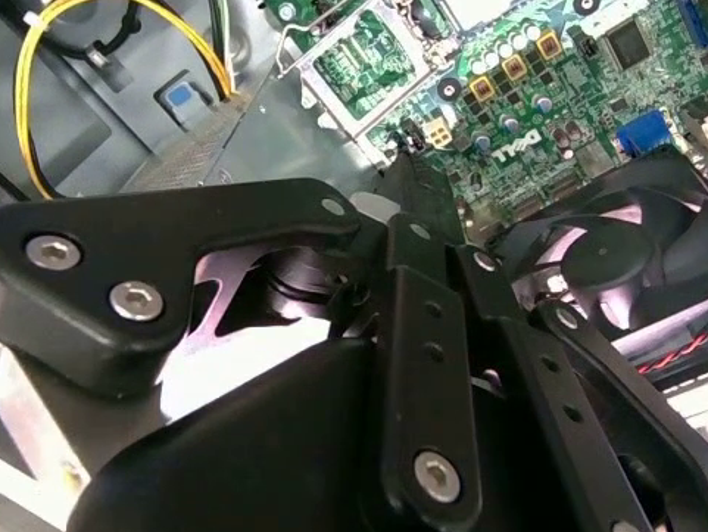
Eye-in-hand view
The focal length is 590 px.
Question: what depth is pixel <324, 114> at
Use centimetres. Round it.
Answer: roughly 27 cm

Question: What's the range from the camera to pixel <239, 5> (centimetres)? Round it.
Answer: roughly 28 cm

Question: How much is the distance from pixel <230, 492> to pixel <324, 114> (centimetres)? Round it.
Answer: roughly 23 cm

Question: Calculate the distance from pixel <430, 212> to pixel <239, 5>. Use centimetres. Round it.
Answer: roughly 20 cm

